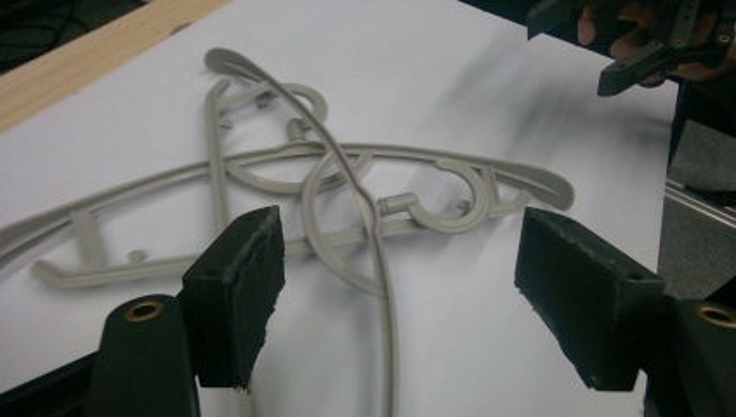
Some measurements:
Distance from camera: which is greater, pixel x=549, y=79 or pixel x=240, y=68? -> pixel x=549, y=79
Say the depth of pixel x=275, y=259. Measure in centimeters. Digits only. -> 9.1
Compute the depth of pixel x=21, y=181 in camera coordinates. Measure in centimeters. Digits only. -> 28.0
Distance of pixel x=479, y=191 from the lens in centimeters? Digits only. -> 28.2
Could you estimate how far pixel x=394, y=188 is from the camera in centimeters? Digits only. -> 31.7
